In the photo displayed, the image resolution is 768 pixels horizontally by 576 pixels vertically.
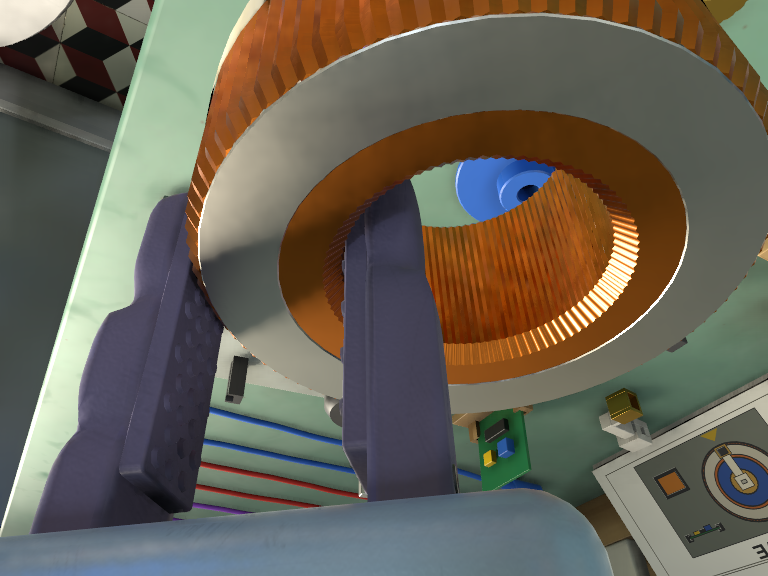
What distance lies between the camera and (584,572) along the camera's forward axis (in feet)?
0.17

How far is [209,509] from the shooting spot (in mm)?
524

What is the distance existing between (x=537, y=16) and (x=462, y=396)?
0.08m

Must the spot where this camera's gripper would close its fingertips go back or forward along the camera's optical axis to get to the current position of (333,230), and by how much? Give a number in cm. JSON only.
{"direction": "back", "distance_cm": 2.7}

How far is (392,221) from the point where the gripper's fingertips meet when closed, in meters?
0.02

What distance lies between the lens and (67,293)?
0.88 meters

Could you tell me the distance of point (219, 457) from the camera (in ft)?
1.50

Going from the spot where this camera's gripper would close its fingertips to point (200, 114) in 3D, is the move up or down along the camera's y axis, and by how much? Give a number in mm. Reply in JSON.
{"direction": "up", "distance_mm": 49}

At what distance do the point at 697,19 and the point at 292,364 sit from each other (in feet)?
0.27

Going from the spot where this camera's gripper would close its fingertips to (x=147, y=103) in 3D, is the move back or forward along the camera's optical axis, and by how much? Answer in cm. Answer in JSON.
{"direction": "forward", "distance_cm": 11.1}

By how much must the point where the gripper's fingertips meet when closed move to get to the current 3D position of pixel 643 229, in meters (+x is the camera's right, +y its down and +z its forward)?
(0.045, 0.008, -0.025)

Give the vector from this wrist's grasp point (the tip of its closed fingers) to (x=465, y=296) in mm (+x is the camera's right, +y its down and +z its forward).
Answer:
(23, 19, 9)

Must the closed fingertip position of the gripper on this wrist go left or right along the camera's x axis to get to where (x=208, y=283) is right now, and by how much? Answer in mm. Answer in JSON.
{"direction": "left", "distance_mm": 22}

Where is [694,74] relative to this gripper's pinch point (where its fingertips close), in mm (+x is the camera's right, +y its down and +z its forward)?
(43, -8, -45)

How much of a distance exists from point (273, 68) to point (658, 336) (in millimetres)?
83

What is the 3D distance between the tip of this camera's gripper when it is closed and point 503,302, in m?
0.04

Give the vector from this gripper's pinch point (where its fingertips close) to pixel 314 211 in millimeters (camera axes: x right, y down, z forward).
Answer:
(-4, 6, -30)

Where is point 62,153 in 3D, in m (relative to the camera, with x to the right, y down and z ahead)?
(-0.530, -0.222, 1.019)

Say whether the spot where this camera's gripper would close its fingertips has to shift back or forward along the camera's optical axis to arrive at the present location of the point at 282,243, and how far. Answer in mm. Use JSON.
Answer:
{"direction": "back", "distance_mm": 25}

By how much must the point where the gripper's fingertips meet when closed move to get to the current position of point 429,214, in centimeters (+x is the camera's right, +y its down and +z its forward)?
(2.7, -1.6, 15.8)
